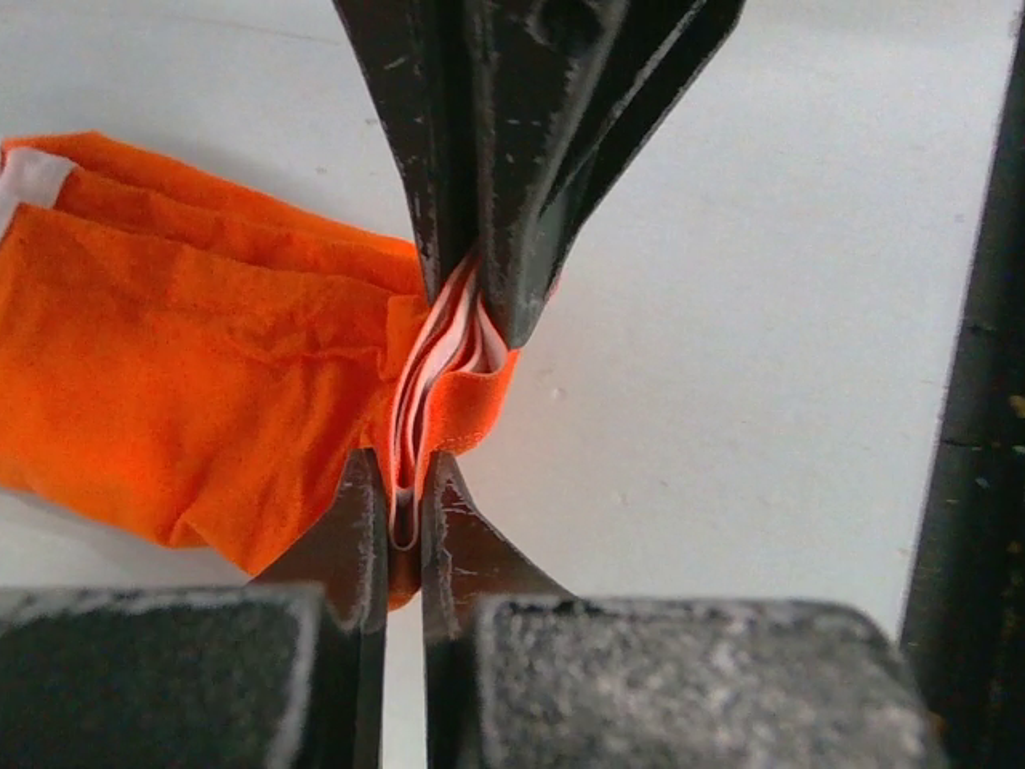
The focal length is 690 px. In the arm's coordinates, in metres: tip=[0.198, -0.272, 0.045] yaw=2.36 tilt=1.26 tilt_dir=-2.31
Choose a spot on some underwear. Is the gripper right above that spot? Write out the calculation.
Underwear: pixel (168, 385)
Where the gripper would land: (412, 473)
Offset right in the picture: about -0.069 m
Offset up in the picture: about 0.031 m
Picture right, in the arm's axes = (cos(yaw), sin(yaw)) = (cos(2.36), sin(2.36)) = (-0.710, 0.704)
Picture up, in the arm's axes = (-sin(yaw), cos(yaw)) = (-0.704, -0.710)
Move = offset right * picture right + offset up * picture up = -0.069 * (-0.710, 0.704) + 0.031 * (-0.704, -0.710) = (0.027, -0.071) m
Goal = tip + move = (0.198, -0.272) + (0.027, -0.071) = (0.225, -0.343) m
Length of the move = sqrt(0.027^2 + (-0.071)^2) = 0.076 m
Lined up (within 0.02 m)? 0.076 >= 0.02, so no
